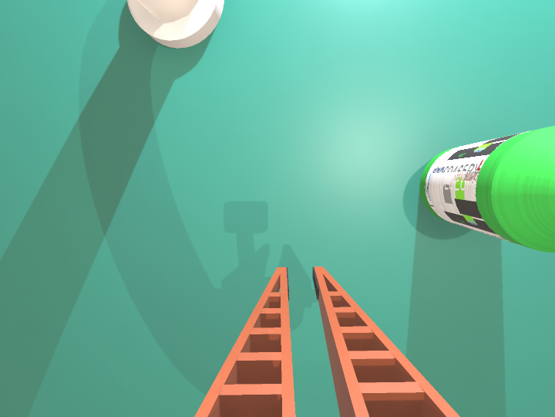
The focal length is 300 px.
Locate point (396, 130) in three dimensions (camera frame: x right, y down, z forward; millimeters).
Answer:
(111, -73, 282)

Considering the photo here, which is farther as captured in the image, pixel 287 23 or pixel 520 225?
pixel 287 23

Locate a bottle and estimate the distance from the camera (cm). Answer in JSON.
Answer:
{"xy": [498, 188], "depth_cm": 16.5}

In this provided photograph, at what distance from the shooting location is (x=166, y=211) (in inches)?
12.56

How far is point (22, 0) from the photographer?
0.316 meters

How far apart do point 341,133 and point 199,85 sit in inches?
5.85

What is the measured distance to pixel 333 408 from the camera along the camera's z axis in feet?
1.041

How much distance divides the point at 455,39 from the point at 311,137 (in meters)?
0.152

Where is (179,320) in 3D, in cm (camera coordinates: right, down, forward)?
(-10.6, 12.2, 33.0)

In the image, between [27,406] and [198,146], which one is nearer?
[198,146]

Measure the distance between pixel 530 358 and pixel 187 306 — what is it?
0.342 meters

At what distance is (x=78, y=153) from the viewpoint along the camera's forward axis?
1.067 ft

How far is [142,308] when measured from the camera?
334 mm

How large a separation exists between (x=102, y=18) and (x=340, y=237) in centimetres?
32.6

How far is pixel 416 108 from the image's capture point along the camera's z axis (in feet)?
0.914

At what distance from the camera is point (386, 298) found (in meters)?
0.299

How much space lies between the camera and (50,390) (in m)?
0.360

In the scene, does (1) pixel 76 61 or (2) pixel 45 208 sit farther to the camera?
(2) pixel 45 208
